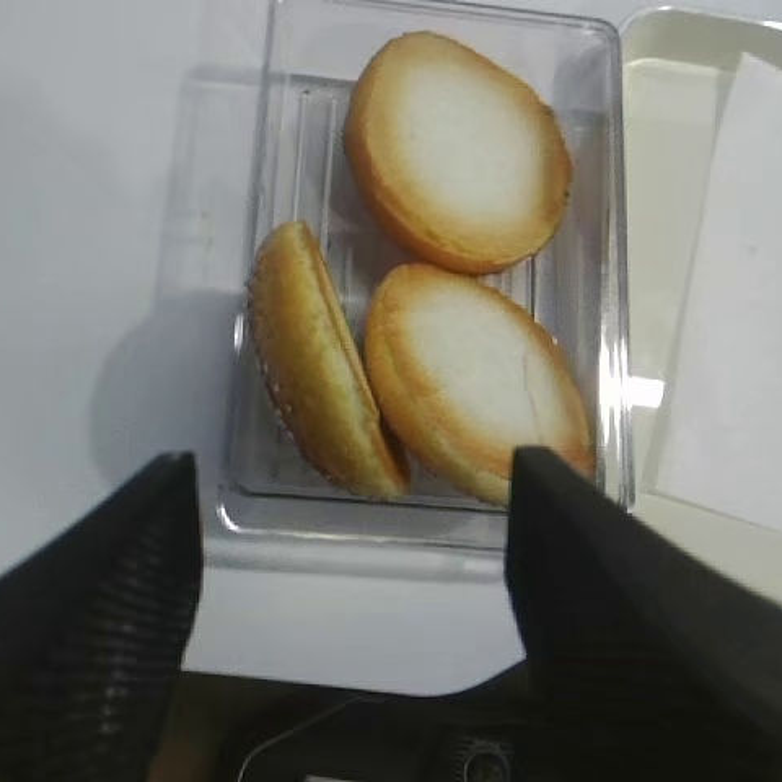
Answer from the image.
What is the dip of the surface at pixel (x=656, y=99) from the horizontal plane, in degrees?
Roughly 0°
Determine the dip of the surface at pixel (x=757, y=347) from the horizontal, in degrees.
Roughly 0°
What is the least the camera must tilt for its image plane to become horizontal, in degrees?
Roughly 14°
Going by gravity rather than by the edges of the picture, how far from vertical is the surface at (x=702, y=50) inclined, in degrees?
Roughly 23°
